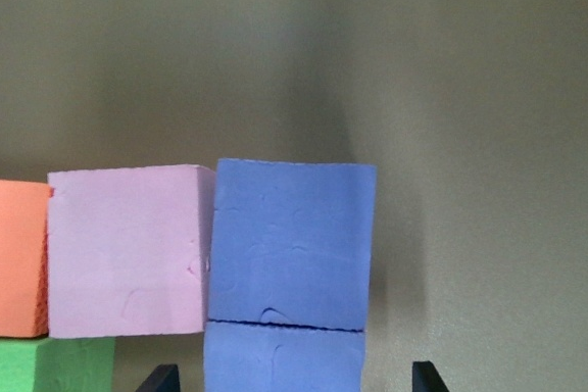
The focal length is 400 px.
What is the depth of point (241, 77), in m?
0.21
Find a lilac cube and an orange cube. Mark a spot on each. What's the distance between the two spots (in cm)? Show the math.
Lilac cube: pixel (129, 250), depth ≈ 14.7 cm
Orange cube: pixel (19, 258), depth ≈ 14.9 cm
Gap in the image plane ≈ 4.3 cm
Depth gap = 14.9 - 14.7 = 0.2 cm
Distance = √(gap in the image plane² + depth gap²) = √(4.3² + 0.2²) = 4.3 cm
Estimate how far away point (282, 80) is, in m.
0.21
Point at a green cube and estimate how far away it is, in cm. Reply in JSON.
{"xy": [55, 390], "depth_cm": 16.1}
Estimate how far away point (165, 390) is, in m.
0.14
